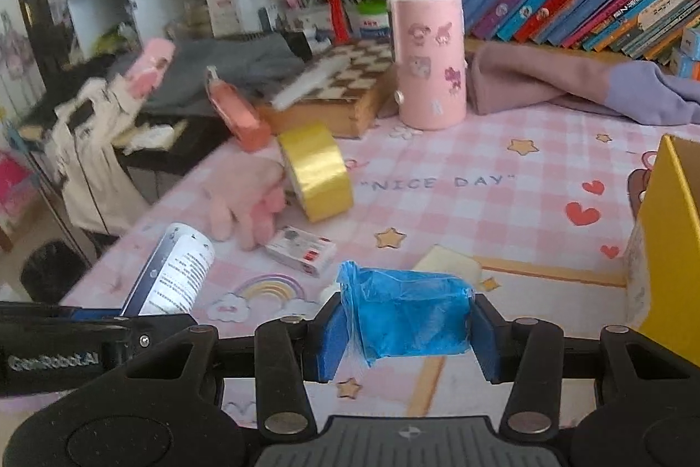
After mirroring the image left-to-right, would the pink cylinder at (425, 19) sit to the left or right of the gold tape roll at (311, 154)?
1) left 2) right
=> 1)
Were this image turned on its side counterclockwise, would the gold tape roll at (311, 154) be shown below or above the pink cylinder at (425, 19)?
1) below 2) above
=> 1)
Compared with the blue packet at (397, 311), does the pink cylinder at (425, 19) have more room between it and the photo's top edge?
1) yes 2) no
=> 2)
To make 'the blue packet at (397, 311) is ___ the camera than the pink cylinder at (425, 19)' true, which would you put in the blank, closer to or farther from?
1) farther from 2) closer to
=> 2)
